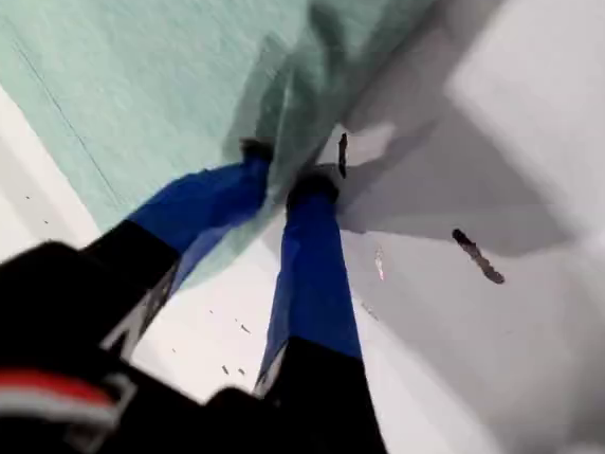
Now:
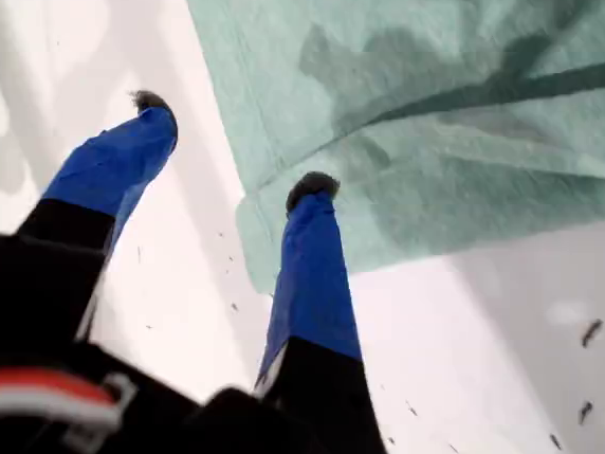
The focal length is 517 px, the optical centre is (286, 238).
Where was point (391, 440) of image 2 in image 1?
hidden
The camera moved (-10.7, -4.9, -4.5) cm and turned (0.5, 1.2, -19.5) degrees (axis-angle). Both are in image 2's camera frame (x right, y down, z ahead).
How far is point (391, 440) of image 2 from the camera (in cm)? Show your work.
In image 1: hidden, so can't triangulate
Depth by eye: about 26.5 cm
